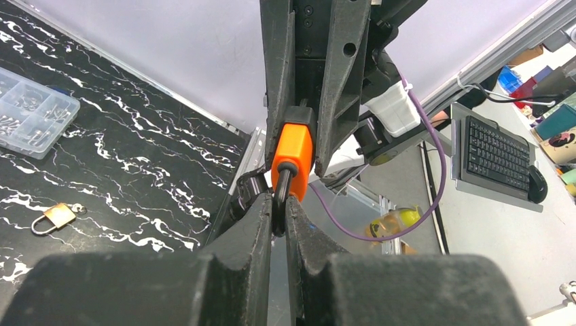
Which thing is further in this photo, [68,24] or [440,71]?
[68,24]

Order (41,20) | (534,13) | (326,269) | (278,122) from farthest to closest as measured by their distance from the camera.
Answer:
1. (41,20)
2. (534,13)
3. (278,122)
4. (326,269)

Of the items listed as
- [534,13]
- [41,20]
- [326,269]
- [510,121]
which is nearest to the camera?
[326,269]

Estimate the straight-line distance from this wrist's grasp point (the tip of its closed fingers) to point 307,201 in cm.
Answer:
70.0

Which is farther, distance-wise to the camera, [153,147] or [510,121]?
[510,121]

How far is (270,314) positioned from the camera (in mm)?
604

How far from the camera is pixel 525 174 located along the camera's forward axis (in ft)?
2.514

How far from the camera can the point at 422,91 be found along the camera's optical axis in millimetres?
698

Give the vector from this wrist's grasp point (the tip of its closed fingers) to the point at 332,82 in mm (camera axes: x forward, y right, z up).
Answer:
(30, 33, 69)

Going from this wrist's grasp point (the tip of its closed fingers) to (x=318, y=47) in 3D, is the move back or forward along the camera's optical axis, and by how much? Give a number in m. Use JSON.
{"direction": "forward", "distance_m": 0.059}

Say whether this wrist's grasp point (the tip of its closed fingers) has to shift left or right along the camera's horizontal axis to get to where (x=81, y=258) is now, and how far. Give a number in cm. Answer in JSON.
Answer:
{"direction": "left", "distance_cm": 2.0}

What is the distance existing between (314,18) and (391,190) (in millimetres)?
2532

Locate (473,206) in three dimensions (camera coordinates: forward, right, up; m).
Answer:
(2.498, 1.636, -0.352)

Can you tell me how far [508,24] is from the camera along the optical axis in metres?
0.566

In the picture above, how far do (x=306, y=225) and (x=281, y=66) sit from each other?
12.4 cm

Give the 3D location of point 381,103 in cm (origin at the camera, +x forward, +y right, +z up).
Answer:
(40.2, 13.5, 8.5)

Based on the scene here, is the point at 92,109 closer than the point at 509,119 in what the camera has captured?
Yes

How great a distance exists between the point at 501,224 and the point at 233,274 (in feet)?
9.091

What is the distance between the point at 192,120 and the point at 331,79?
2.141 ft

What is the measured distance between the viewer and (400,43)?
0.630m

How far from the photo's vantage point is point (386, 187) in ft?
8.231

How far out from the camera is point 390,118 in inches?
17.91

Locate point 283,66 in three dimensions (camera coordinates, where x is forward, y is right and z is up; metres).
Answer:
(0.190, 0.001, 0.064)

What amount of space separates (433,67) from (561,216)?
6.609 feet

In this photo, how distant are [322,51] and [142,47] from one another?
702mm

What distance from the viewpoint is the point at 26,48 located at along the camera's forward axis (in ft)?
2.066

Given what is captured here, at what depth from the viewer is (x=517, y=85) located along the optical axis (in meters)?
2.853
